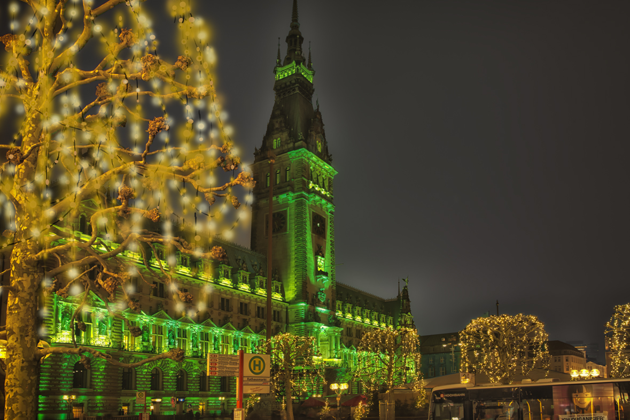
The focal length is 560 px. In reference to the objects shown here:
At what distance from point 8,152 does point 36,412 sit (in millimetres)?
5173

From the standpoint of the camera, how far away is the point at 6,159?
41.1 feet

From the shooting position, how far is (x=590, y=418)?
22.0 meters

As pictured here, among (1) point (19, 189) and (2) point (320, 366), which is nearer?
(1) point (19, 189)

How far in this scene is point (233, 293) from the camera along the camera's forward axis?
252ft

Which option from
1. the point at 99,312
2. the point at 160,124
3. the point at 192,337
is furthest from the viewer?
the point at 192,337

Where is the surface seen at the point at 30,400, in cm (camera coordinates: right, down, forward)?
(-556, 373, 1127)

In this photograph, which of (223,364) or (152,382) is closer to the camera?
(223,364)

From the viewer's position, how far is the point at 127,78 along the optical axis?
39.9ft

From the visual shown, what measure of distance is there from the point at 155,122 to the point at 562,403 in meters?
20.0

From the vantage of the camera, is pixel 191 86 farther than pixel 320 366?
No

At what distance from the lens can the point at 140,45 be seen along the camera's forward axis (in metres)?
12.0

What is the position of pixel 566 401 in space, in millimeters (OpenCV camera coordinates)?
(10349, 7848, 22649)

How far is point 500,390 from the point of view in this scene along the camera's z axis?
24683 mm

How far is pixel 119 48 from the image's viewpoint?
1236 cm

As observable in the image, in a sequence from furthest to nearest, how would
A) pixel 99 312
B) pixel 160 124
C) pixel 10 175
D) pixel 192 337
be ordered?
pixel 192 337
pixel 99 312
pixel 10 175
pixel 160 124

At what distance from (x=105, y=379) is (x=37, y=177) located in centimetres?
4853

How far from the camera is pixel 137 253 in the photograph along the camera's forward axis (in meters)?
60.8

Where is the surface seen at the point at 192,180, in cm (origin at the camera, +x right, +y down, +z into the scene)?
(-269, -66, 1260)

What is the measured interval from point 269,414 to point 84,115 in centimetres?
4400

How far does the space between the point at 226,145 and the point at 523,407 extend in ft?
60.2

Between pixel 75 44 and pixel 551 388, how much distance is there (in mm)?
21647

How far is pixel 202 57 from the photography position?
12482 mm
